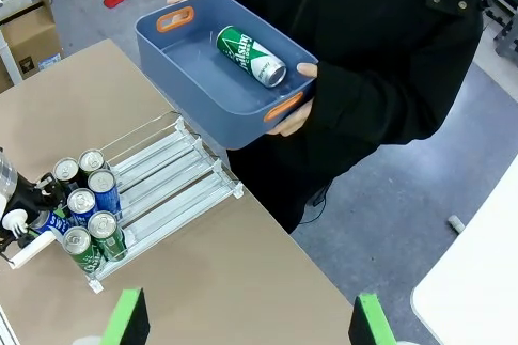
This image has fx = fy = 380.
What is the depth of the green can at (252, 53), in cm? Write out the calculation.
Physical size ≈ 5.1 cm
Endpoints: (242, 67), (260, 44)
Size in pixels = sqrt((260 - 242)^2 + (67 - 44)^2) = 29 px
Depth = focal length * physical size / size in pixels = 380 * 5.1 / 29 = 66.8 cm
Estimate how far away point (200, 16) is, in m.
0.672
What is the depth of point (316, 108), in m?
0.592
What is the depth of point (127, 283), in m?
0.729
